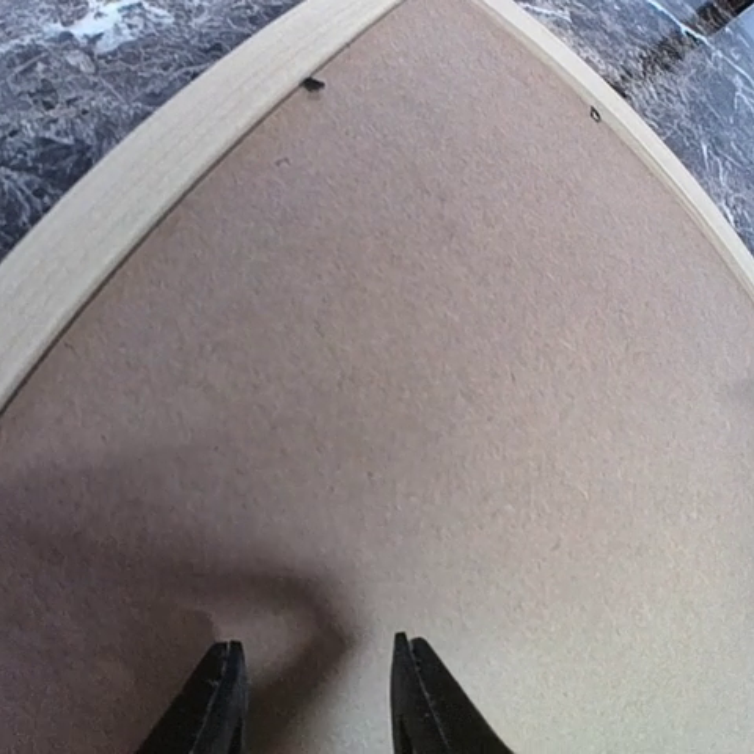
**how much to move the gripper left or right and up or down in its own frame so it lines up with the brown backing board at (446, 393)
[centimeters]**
3.0 to the right, then 3.3 up

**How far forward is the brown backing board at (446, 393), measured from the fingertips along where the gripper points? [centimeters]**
5.0

